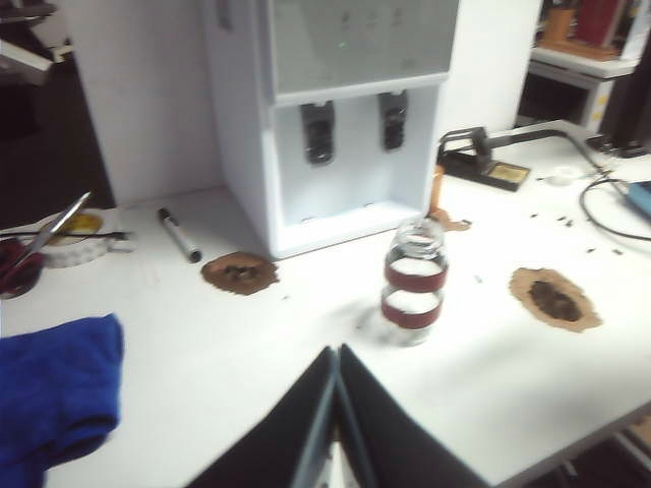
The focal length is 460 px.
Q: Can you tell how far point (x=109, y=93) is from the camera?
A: approx. 704 millimetres
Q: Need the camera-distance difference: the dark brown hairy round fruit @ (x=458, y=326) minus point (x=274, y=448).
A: I can't see the dark brown hairy round fruit here.
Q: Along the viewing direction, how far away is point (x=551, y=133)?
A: approx. 981 millimetres
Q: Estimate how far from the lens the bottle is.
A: approx. 459 millimetres
